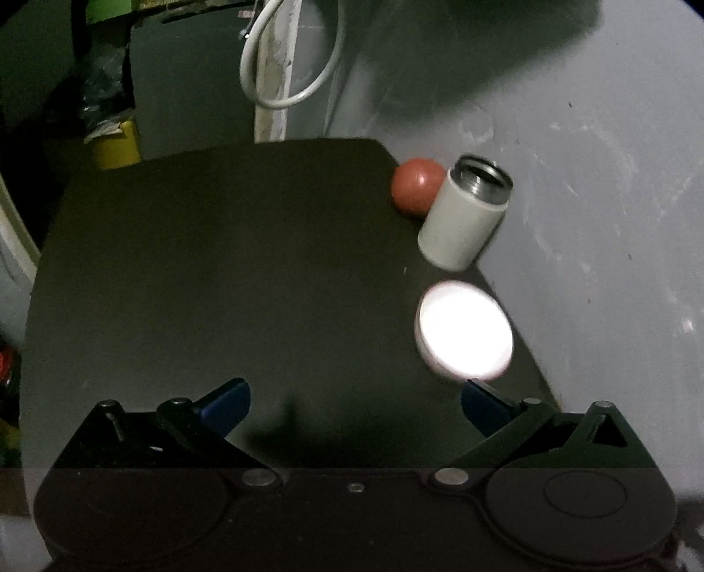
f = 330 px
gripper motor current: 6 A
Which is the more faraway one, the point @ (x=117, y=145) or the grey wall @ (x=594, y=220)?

The point @ (x=117, y=145).

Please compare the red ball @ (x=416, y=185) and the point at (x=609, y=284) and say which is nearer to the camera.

The point at (x=609, y=284).

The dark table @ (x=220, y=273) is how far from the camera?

11.1 inches.

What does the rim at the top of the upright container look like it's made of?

Shiny metal, probably steel

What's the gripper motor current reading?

The gripper motor current is 6 A.

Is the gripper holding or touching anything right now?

It isn't holding anything; the jaws are open with nothing between them.

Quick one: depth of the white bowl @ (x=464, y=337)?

10.2 inches.

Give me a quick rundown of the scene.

A dark table stands against a scuffed grey wall, with a round red object, a pale cylindrical container and a round white item along its right side. A pale hose or cable hangs behind the table, and there is some clutter in the dark back left corner. Two gripper jaws show at the bottom of the frame.

